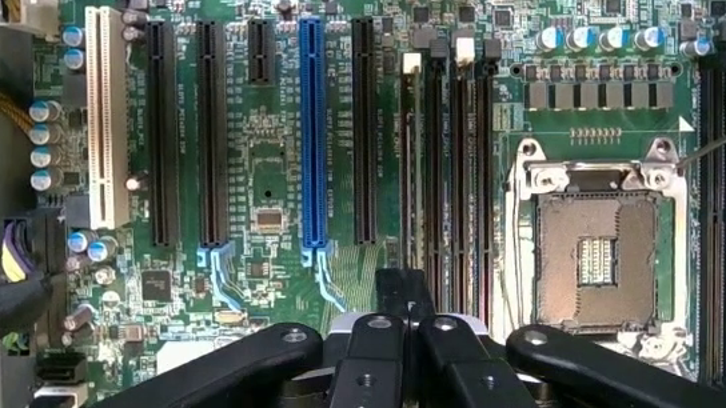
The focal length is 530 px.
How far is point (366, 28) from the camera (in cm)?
20.6
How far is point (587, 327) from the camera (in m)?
0.216
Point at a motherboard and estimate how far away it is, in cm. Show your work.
Position in the image: (284, 110)
Edge pixels: (37, 145), (696, 120)
Apparent size = sqrt((696 - 37)^2 + (145 - 120)^2) = 659 px
Actual size: about 27.0 cm
Distance from the camera = focal length * actual size / apparent size = 530 * 27.0 / 659 = 21.7 cm
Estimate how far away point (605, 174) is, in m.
0.217
